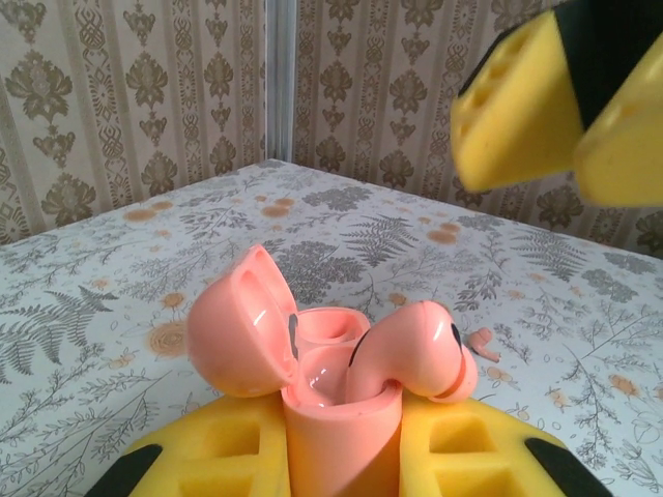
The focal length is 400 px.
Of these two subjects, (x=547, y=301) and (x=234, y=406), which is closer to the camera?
(x=234, y=406)

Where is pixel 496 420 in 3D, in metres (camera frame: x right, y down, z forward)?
(0.027, 0.028, 0.066)

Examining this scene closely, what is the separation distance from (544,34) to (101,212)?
0.574 m

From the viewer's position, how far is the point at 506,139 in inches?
5.28

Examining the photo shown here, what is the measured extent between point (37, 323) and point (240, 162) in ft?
1.646

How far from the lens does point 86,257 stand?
439 millimetres

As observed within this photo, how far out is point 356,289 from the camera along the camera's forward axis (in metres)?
0.425

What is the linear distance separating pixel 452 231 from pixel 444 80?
26.2cm

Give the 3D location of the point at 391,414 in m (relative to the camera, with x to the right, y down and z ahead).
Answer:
(0.009, 0.026, 0.064)

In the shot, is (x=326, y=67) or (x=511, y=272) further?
(x=326, y=67)

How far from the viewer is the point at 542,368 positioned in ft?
1.118

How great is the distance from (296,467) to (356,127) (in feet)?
2.446

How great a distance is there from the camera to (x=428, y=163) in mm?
719

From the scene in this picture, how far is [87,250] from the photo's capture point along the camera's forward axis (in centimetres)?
45.2

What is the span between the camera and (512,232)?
0.588 meters

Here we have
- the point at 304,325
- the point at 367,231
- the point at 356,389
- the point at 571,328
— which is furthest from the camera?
the point at 367,231

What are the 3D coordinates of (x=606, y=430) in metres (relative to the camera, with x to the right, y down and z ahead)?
(0.197, 0.131, 0.289)

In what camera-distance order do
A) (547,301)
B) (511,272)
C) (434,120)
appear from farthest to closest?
(434,120)
(511,272)
(547,301)

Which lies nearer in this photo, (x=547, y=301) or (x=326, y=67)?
(x=547, y=301)

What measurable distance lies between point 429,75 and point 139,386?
0.614 metres

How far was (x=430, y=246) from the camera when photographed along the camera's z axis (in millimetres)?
526

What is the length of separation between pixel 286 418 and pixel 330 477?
11 mm

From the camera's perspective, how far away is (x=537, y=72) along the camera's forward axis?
134mm
